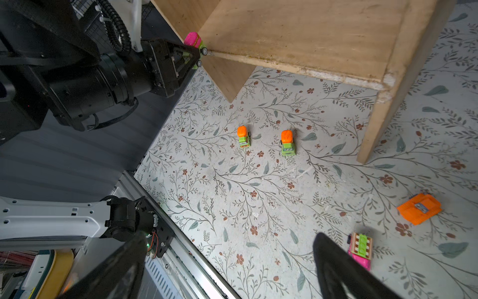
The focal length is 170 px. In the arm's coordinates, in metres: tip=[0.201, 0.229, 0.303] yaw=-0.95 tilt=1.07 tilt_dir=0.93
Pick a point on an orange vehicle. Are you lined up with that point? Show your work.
Orange vehicle: pixel (420, 208)
Going straight down, the gripper lands at: (302, 245)
Offset right in the picture ~ 0.178 m
Offset up in the picture ~ 0.044 m
Picture right, in the arm's axes = (cos(yaw), sin(yaw)) = (cos(-0.95), sin(-0.95)) = (0.582, -0.813)
Picture up, in the arm's axes = (-sin(yaw), cos(yaw)) = (0.813, 0.582)
Move = offset right * picture right + offset up * picture up = 0.178 * (0.582, -0.813) + 0.044 * (0.813, 0.582) = (0.139, -0.119) m
New position = tip + move = (0.201, 0.229) + (0.139, -0.119) = (0.340, 0.110) m
Length of the move = sqrt(0.139**2 + (-0.119)**2) = 0.183 m
Lined up (within 0.02 m)? 0.183 >= 0.02, so no
